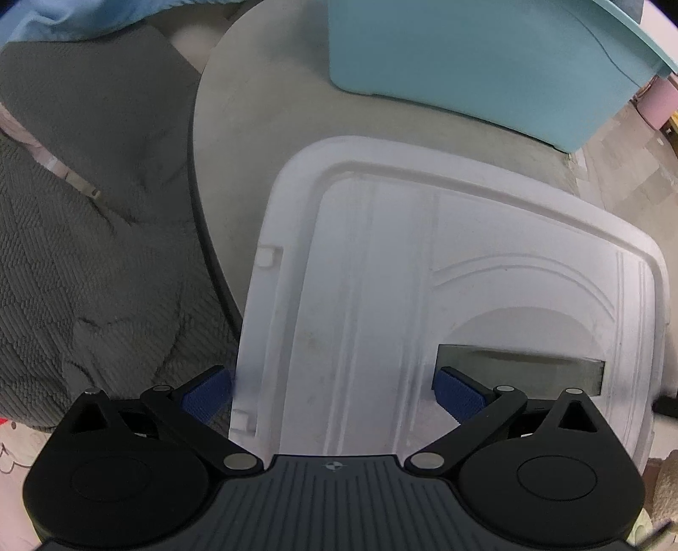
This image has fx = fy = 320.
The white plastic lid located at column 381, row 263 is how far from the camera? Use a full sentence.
The distance between the lens and the white plastic lid located at column 381, row 263 is 15.6 centimeters.

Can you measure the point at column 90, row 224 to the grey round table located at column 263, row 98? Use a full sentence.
The distance separating the point at column 90, row 224 and the grey round table located at column 263, row 98 is roughly 42.0 centimeters.

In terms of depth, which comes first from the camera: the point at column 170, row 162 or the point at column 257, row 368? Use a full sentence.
Between the point at column 170, row 162 and the point at column 257, row 368, the lens is nearest to the point at column 257, row 368.

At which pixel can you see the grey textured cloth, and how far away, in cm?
column 85, row 263, 43.0 centimeters

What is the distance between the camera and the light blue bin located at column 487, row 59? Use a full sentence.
The depth of the light blue bin located at column 487, row 59 is 17.2 centimeters.

